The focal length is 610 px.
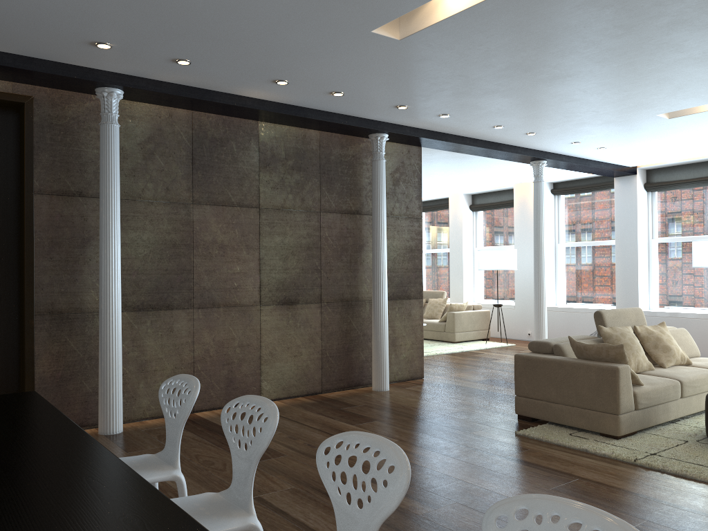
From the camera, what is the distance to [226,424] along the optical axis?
250 cm

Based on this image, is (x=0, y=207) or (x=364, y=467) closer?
(x=364, y=467)

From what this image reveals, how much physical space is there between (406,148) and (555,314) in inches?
209

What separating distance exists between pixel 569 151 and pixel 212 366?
225 inches

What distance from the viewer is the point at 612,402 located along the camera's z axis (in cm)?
476

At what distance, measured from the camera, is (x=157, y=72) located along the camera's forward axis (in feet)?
16.6

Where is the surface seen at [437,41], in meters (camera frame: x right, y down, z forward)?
(0.60, -1.62, 4.44)

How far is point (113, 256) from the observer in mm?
5137

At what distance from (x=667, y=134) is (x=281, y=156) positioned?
4767 mm

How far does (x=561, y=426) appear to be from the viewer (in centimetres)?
516

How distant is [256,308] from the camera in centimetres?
628

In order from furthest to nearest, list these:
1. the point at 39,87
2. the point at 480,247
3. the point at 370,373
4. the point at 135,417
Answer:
the point at 480,247
the point at 370,373
the point at 135,417
the point at 39,87

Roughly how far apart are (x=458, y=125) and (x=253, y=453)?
5.44 m

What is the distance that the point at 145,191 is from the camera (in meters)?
5.61

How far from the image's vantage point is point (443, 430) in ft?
16.9

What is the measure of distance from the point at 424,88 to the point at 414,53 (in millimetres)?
920

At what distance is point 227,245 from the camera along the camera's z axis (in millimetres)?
6099

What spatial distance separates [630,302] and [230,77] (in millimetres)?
7735

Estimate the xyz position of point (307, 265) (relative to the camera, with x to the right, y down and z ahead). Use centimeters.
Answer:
(-51, 0, 666)

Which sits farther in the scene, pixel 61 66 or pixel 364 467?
pixel 61 66

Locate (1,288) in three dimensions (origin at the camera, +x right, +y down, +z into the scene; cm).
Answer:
(-294, 19, 512)

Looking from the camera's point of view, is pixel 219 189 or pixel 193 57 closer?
pixel 193 57

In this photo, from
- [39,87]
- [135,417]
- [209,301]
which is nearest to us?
[39,87]
